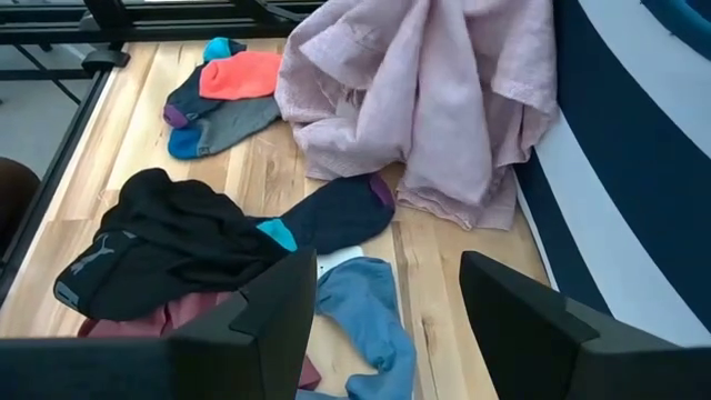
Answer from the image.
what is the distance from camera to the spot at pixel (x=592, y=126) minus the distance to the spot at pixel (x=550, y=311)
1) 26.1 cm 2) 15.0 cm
2
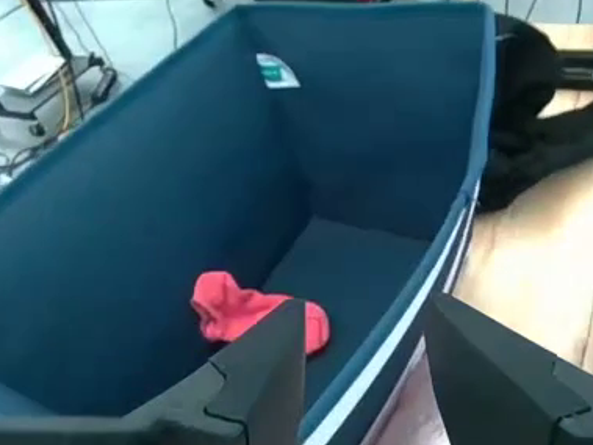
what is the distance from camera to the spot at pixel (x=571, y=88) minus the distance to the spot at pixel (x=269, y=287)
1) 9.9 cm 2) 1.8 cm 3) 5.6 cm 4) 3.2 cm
1
